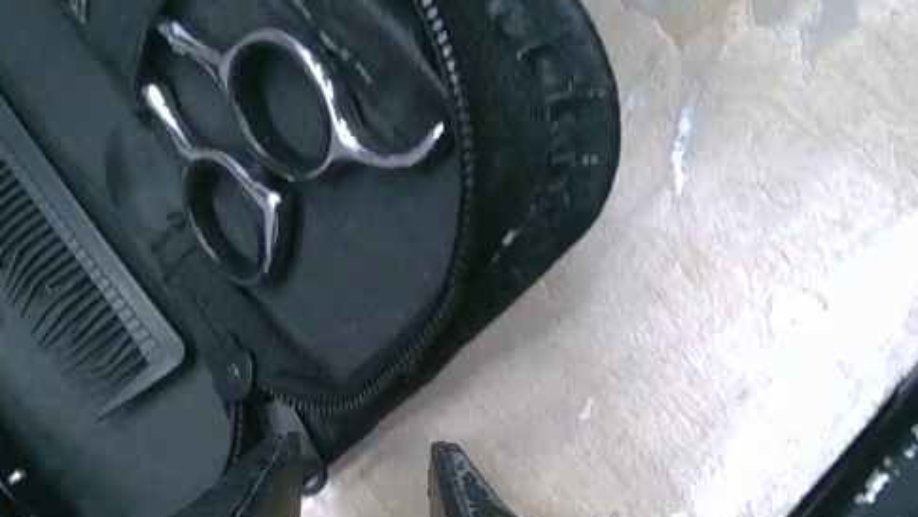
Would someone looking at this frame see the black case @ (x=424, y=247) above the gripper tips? Yes.
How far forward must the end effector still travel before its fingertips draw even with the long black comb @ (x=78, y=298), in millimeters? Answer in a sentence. To be level with the long black comb @ (x=78, y=298), the gripper must still advance 35 mm.
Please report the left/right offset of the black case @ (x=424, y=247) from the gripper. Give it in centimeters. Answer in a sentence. To be in line with the black case @ (x=424, y=247), the fingertips should slide 1.1 cm to the right.
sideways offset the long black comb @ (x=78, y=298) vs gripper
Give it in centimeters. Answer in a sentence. The lateral move that lines the hand up with the long black comb @ (x=78, y=298) is 5.9 cm to the left.
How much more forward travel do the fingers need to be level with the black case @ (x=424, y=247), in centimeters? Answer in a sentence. The black case @ (x=424, y=247) lies ahead of the gripper tips, along the gripper axis, by 1.2 cm.
